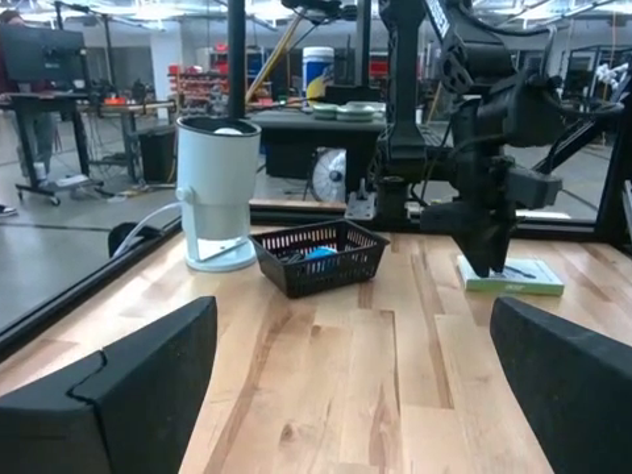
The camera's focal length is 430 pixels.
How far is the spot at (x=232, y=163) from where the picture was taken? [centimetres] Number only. 48.9
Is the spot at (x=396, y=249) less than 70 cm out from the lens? yes
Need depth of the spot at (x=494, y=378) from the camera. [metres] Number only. 0.322
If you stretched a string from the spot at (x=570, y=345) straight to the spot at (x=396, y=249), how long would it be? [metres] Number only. 0.449
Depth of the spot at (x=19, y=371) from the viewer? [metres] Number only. 0.326
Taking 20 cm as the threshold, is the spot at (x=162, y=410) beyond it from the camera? no
